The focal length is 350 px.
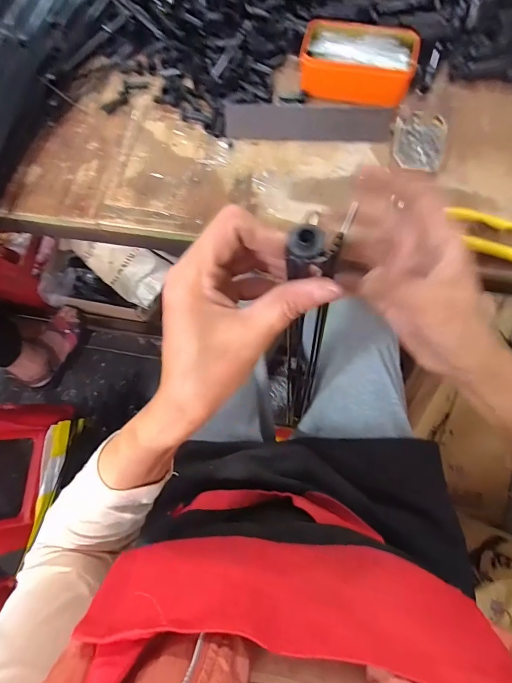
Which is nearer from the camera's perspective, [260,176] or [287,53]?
[260,176]

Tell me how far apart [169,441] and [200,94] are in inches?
19.30

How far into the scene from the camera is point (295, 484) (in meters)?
0.435

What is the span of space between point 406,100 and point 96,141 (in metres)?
0.430

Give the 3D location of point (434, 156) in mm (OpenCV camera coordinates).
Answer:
(222, -229, 436)

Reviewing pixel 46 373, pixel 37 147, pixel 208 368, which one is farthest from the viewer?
pixel 46 373

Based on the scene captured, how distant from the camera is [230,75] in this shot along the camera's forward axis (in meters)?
0.476

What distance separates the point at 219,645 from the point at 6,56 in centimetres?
67.8

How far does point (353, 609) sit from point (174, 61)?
25.47 inches

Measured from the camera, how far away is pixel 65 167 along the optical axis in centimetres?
48.1

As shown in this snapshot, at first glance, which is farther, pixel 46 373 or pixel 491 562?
pixel 46 373

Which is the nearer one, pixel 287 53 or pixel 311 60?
pixel 311 60

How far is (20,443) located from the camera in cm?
116.8

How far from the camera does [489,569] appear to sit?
25.62 inches

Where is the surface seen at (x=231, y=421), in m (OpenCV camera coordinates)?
(-0.034, 0.109, 0.480)

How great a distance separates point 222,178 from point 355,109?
0.199m

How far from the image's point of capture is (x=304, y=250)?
0.173 meters

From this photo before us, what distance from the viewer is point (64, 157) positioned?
1.591 ft

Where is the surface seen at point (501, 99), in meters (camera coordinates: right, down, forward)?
(0.327, -0.322, 0.469)

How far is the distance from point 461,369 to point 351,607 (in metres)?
0.163

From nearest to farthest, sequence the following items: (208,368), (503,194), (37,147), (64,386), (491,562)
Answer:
(208,368)
(503,194)
(37,147)
(491,562)
(64,386)

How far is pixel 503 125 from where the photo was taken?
18.10 inches

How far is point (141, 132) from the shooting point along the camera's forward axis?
0.490 metres
